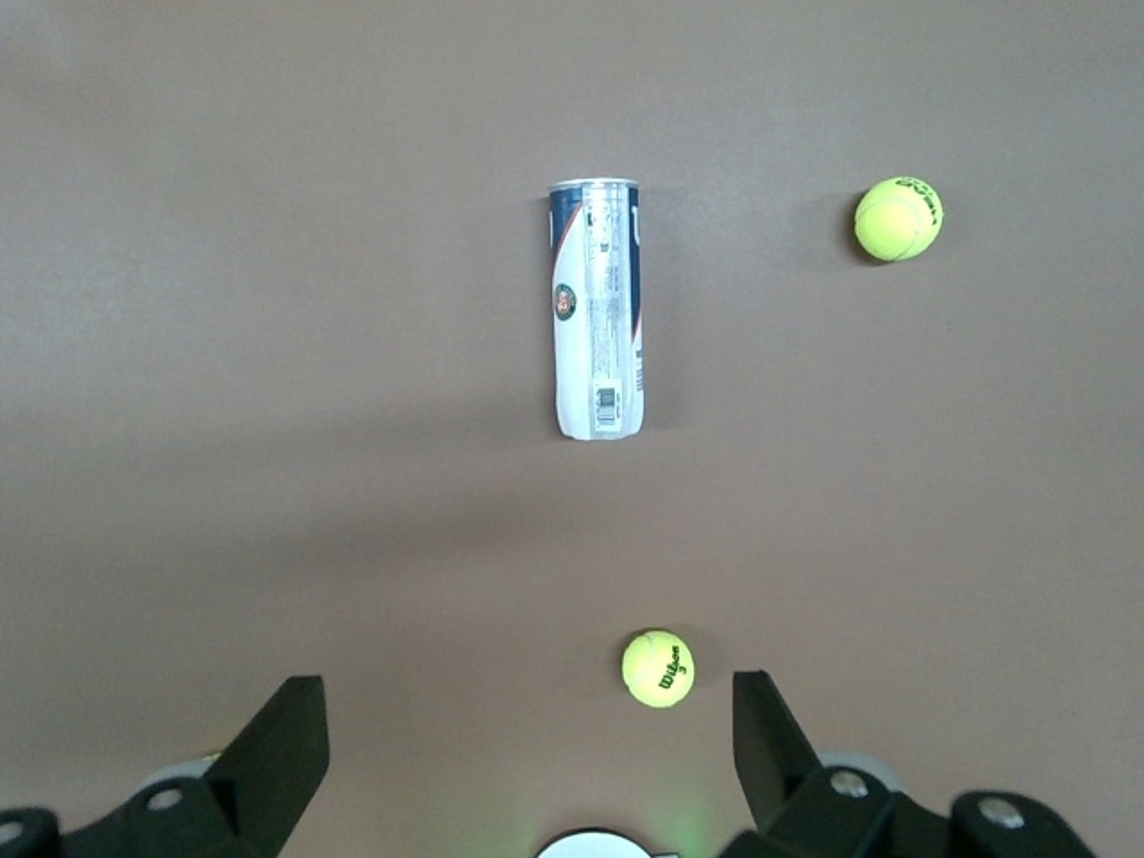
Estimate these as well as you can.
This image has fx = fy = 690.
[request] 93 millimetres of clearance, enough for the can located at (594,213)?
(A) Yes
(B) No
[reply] (A) Yes
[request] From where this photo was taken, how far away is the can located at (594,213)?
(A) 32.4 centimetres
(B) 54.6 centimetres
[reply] (B) 54.6 centimetres
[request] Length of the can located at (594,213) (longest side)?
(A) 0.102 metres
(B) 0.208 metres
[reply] (B) 0.208 metres
